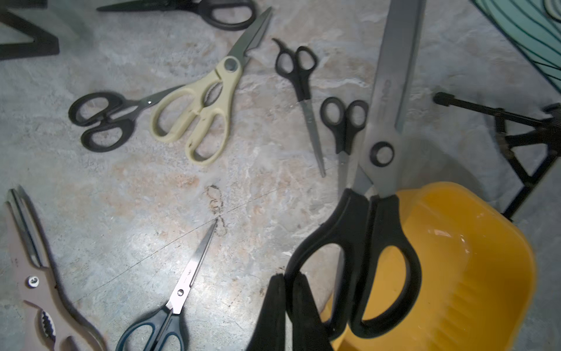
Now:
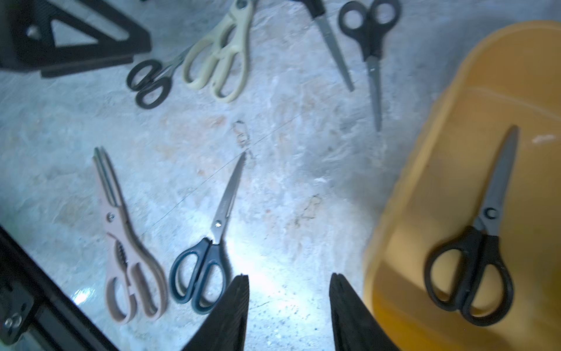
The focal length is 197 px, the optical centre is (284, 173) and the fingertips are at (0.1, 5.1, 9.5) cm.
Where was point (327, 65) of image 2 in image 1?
[306, 148]
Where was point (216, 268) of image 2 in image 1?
[174, 338]
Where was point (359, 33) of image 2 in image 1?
[336, 128]
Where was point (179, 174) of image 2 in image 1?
[136, 234]
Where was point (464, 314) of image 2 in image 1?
out of view
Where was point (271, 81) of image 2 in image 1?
[252, 151]
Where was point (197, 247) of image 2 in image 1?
[153, 318]
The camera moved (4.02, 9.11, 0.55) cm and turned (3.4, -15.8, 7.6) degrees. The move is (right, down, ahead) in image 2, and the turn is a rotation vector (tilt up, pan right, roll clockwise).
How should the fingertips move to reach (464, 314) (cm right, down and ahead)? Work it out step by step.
Same point in image 1: out of view, so can't triangulate
Depth by eye ≈ 17.0 cm
Right of the camera ≈ 15.5 cm
Down from the camera ≈ 11.4 cm
Offset = (right, down, depth) - fingertips = (15.5, 11.4, 17.0) - (0.1, 5.1, 9.5) = (15.4, 6.3, 7.5) cm
If I closed now, would that point be between the fingertips? no
